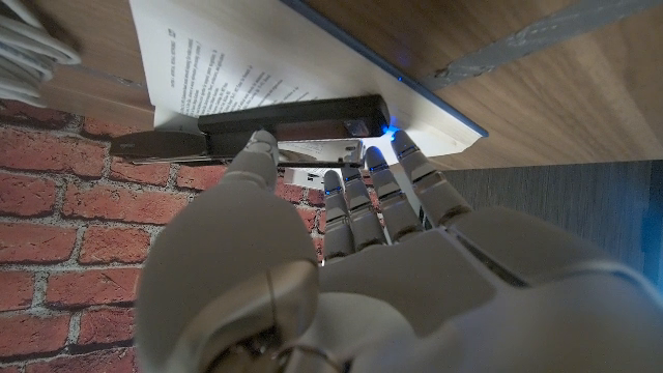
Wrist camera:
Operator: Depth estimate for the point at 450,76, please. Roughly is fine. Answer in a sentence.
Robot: In this image, the depth of the point at 450,76 is roughly 0.13 metres.
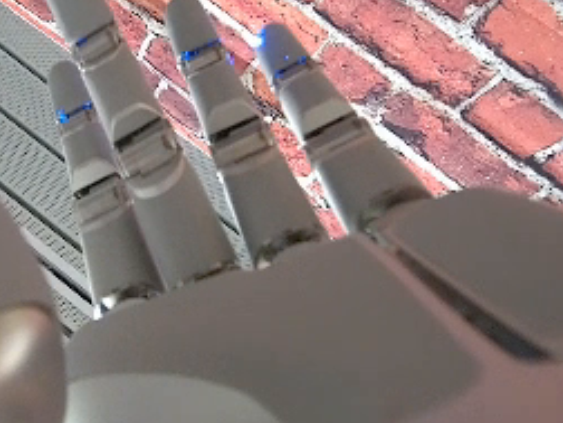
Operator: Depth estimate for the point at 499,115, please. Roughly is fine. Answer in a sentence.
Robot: In this image, the depth of the point at 499,115 is roughly 0.64 metres.
